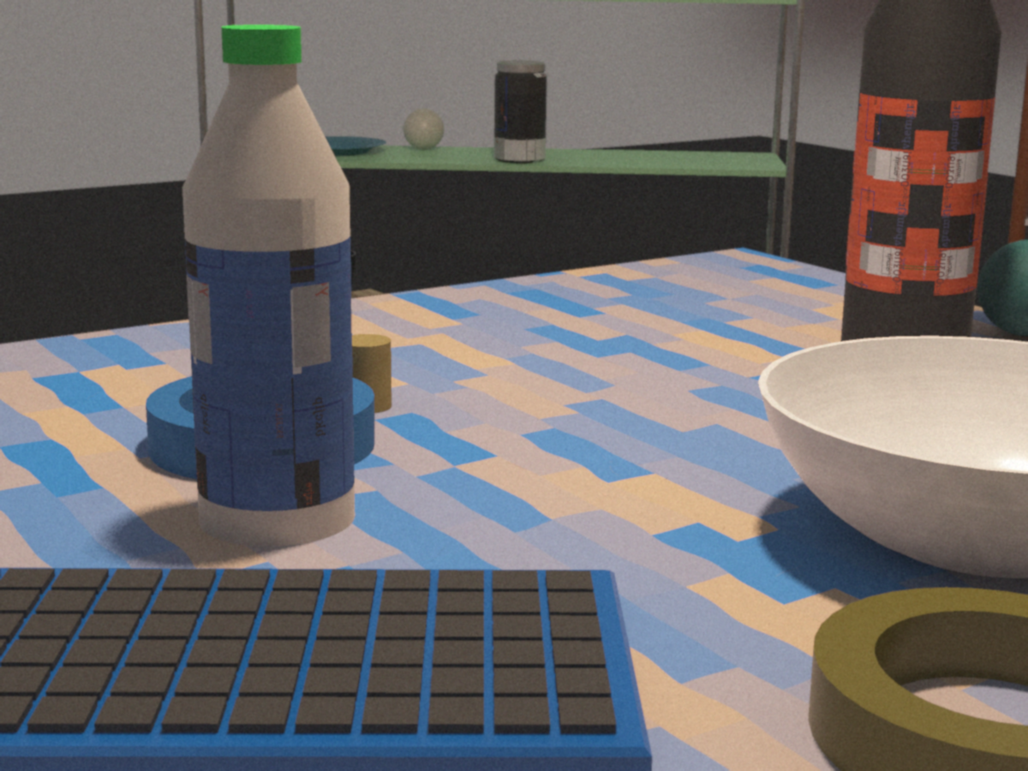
> Work out how far point (x=457, y=180) is from the camera's viewpoint. [inches] Just the number.
219.7
> Depth reading at the bottle at (x=269, y=307)? [inches] Just the number.
22.7
> Find the distance between point (x=845, y=405) and the camera. [inches] Just the number.
26.7
> Please determine how far apart the bottle at (x=269, y=307) and point (x=831, y=498) are. [inches] Just the number.
8.9
> In three-dimensional space, how far apart are point (x=204, y=335) and point (x=457, y=180)? [inches] Just the number.
198.6
> Which has the larger distance to the camera, point (x=204, y=335) or point (x=357, y=690)?
point (x=204, y=335)
> I'm trying to tell which is farther from the camera, point (x=831, y=498) or point (x=919, y=111).
point (x=919, y=111)
